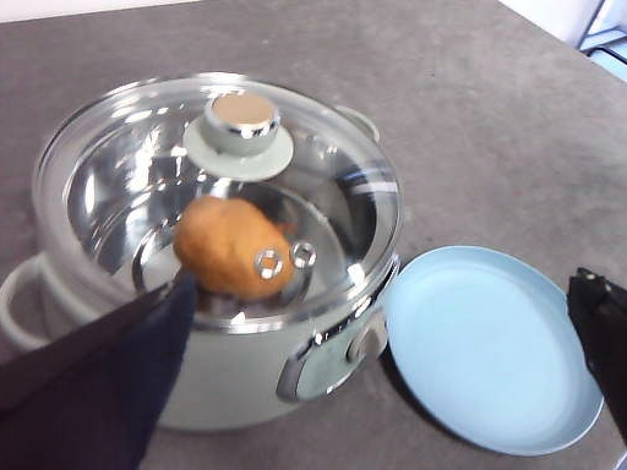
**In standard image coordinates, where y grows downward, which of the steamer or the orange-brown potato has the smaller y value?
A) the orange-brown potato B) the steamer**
A

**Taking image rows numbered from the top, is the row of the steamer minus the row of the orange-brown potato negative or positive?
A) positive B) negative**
A

